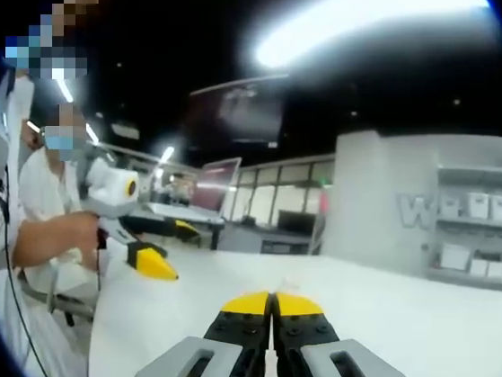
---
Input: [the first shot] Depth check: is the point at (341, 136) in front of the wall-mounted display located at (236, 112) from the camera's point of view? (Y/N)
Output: N
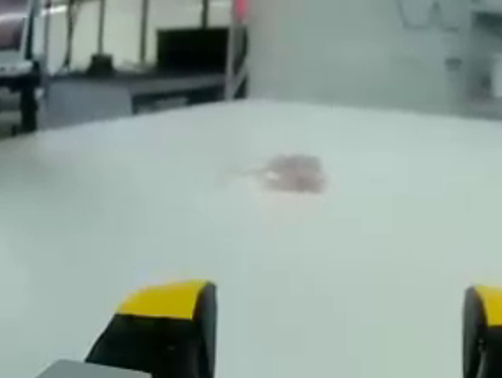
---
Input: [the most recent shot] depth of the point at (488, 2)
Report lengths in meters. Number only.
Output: 1.7
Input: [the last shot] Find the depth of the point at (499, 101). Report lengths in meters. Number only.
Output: 1.7
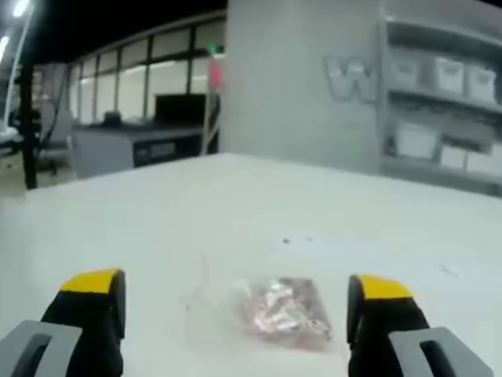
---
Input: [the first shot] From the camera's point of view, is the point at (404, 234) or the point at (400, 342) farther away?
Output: point at (404, 234)
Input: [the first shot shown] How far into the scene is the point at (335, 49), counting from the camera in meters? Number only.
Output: 1.7
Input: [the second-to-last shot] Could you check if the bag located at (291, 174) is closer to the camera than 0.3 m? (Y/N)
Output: N
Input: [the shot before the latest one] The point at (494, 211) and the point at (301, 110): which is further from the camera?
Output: point at (301, 110)
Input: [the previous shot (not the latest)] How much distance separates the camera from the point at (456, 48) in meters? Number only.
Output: 2.0
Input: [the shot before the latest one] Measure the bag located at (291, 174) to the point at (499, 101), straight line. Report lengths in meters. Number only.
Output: 1.9
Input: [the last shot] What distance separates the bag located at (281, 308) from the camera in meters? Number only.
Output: 0.2
